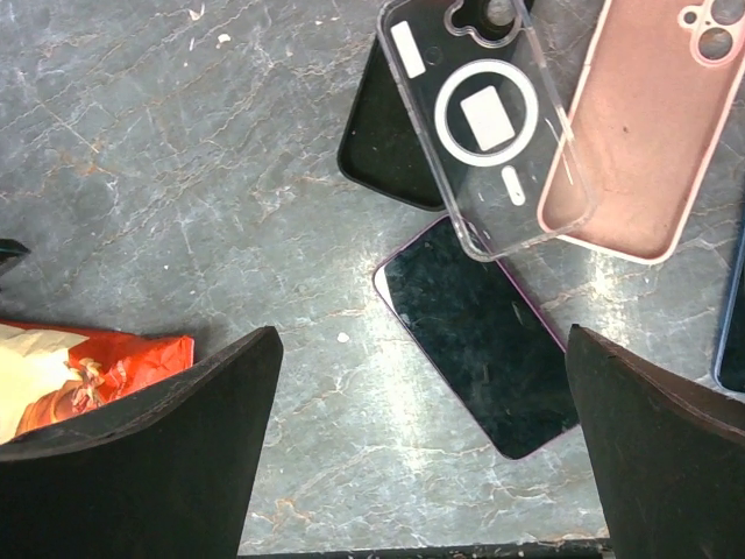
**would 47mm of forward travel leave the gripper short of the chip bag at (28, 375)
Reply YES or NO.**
YES

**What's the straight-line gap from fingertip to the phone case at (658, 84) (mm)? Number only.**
206

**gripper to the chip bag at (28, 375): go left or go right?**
left

